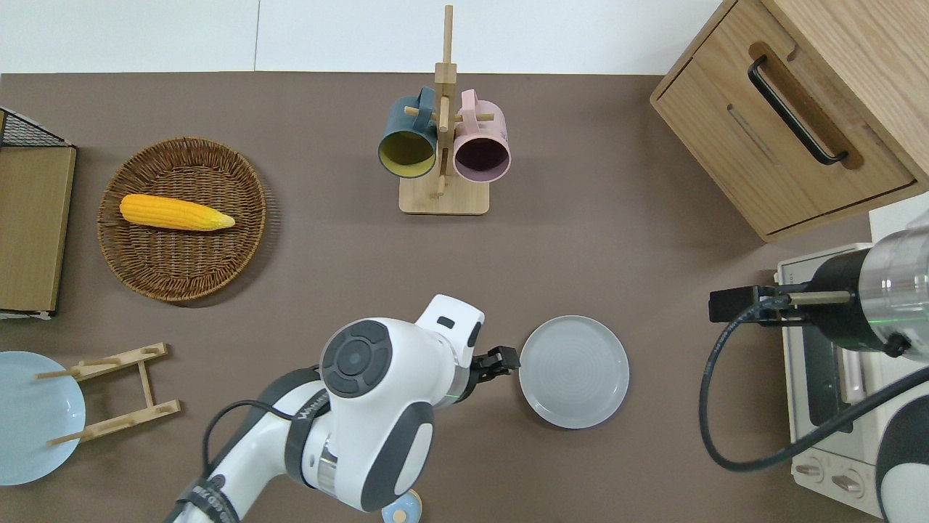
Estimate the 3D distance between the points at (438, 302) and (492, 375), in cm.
15.0
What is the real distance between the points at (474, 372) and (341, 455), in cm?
21.2
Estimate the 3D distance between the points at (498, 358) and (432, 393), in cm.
15.5
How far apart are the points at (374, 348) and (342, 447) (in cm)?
9.5
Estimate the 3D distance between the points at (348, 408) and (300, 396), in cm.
8.8
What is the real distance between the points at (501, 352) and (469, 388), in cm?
6.5
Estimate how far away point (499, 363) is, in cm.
64.3
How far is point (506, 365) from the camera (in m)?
0.65
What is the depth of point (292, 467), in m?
0.48
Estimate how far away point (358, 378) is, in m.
0.43
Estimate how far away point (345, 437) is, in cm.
44.4
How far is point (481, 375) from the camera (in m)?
0.67
